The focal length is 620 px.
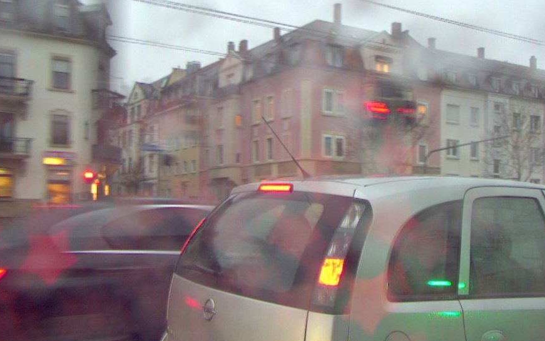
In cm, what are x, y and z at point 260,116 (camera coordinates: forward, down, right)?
(5435, -456, -107)

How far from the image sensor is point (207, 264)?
6.94 feet

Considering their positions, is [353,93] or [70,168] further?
[353,93]

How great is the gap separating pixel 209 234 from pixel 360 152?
50235mm

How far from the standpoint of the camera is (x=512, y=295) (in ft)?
9.54

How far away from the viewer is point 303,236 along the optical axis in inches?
89.9

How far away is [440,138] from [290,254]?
57.2 meters

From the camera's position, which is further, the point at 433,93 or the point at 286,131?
the point at 433,93

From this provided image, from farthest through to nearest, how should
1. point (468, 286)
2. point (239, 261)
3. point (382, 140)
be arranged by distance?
point (382, 140), point (468, 286), point (239, 261)

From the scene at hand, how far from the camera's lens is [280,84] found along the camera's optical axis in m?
51.7

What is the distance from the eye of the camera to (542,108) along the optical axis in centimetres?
6561

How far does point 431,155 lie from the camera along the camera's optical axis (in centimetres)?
5650

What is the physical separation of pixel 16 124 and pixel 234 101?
78.0ft

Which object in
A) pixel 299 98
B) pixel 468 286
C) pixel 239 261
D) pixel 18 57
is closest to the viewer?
pixel 239 261

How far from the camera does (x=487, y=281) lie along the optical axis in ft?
8.90

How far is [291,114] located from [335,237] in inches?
1899

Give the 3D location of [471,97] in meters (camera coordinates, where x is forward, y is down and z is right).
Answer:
(59.70, -6.62, 18.83)

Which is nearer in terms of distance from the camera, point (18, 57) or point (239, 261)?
point (239, 261)

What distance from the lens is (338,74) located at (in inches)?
2008

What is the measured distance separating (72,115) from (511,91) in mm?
43237

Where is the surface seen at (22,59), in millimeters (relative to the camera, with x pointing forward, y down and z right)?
(37935, -6560, -15489)

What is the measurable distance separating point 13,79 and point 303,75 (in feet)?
71.7

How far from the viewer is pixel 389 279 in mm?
2353
